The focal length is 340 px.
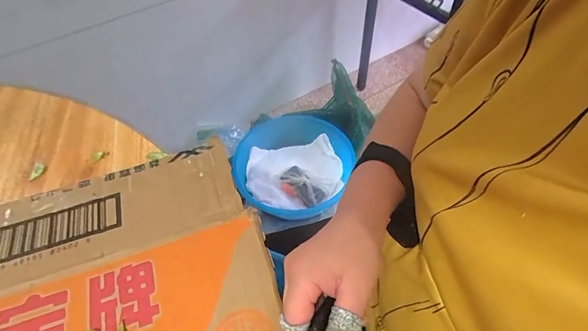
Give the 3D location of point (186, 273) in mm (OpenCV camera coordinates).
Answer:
(-103, 104, 329)

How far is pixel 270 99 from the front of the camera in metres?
1.460

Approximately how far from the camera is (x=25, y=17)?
0.710 metres

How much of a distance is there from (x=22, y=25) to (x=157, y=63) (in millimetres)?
301

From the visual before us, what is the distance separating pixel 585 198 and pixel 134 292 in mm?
342

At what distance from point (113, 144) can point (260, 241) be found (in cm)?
23.7

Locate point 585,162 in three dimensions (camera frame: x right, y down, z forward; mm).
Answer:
(145, -2, 171)

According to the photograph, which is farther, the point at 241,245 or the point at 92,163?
the point at 92,163

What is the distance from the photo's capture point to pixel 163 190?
38.5 centimetres

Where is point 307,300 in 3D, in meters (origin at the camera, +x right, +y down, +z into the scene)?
(0.010, 0.102, 0.258)

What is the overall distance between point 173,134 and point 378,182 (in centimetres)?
110.2

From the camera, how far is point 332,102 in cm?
146.3

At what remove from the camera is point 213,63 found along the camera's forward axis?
114.0cm

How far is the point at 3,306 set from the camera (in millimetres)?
315

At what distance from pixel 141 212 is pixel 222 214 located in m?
0.089

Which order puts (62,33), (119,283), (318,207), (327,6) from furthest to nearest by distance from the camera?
(327,6)
(318,207)
(62,33)
(119,283)

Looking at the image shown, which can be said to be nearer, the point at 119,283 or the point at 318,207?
the point at 119,283

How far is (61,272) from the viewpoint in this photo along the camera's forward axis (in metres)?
0.332

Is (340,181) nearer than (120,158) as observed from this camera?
No

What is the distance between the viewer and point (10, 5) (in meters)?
0.637

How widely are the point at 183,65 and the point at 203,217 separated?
0.806 meters

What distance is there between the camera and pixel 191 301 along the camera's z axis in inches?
12.34

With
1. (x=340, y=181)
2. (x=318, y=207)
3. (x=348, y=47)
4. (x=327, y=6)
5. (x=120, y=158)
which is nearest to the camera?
(x=120, y=158)
